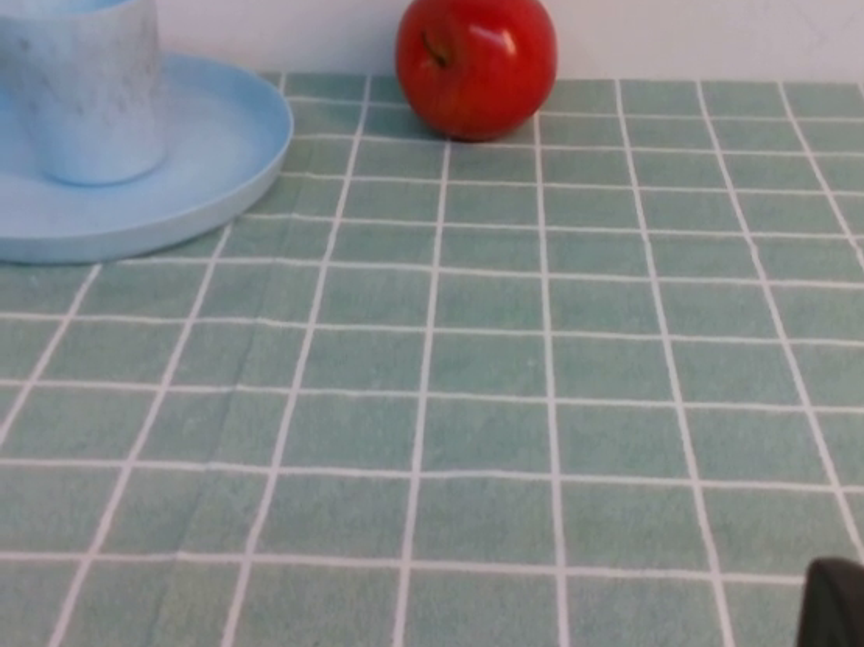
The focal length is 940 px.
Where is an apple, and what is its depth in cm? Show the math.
Location: (475, 55)
Edge pixels: (396, 60), (556, 60)
Span in the image = 556 - 396 = 160 px
Real span ≈ 7.6 cm
Depth = focal length · real span / span in the image = 940 · 7.6 / 160 = 44.6 cm
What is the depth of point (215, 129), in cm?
45.8
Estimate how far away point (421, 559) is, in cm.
28.6
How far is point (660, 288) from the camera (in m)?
0.387
